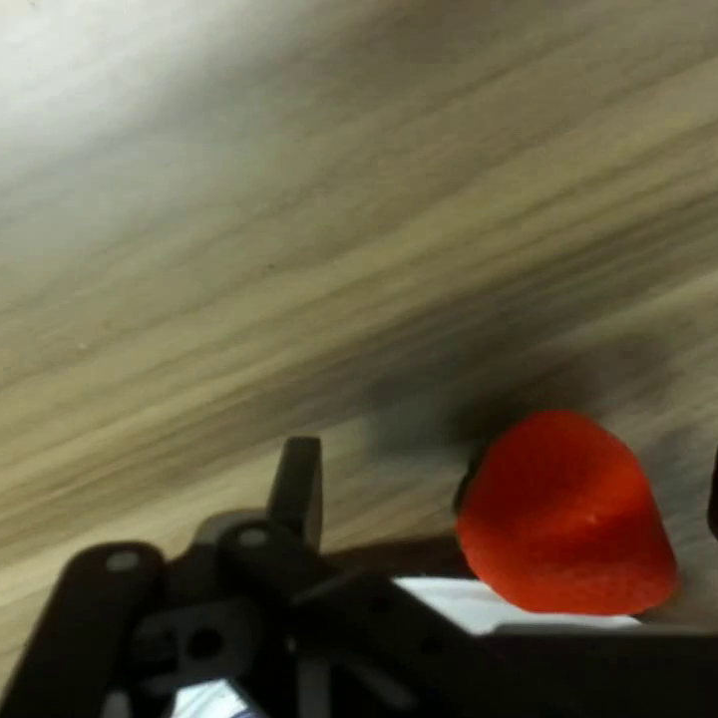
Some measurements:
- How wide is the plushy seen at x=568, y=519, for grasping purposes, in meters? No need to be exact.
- About 0.04 meters across.
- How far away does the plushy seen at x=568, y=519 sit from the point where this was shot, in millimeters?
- It's roughly 146 millimeters from the lens.
